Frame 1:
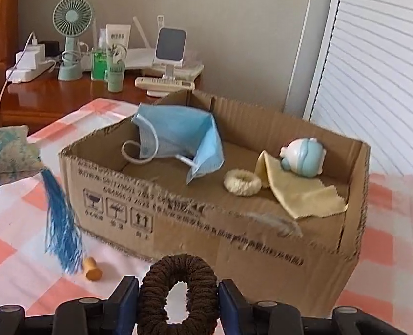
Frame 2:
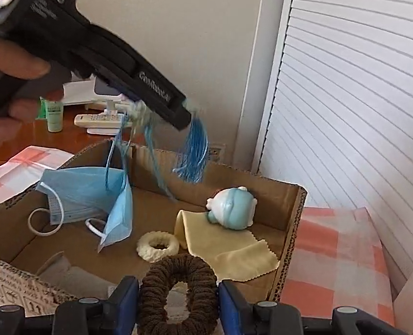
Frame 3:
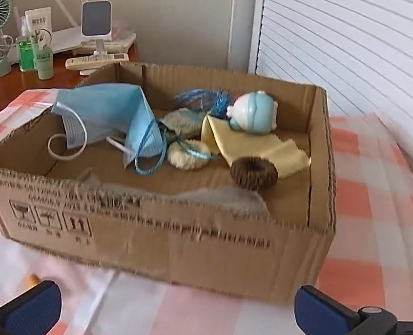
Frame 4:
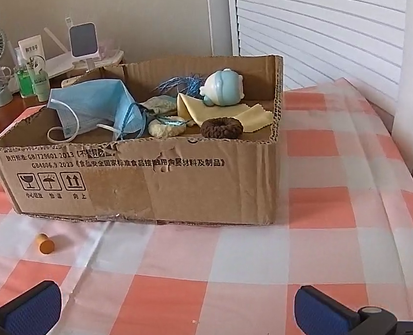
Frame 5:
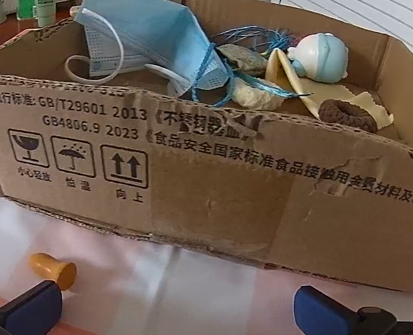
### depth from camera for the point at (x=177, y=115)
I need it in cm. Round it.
Around 13 centimeters

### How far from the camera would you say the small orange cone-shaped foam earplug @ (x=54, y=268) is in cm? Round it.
Around 14 centimeters

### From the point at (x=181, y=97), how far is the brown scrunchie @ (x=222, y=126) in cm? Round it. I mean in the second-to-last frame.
Around 9 centimeters

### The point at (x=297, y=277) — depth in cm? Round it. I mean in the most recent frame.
Around 17 centimeters

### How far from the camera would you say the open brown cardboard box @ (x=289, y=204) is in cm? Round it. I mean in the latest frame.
Around 14 centimeters

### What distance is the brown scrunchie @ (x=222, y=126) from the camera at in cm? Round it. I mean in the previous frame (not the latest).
Around 35 centimeters

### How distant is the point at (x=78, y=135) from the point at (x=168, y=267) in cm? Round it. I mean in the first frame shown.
Around 38 centimeters

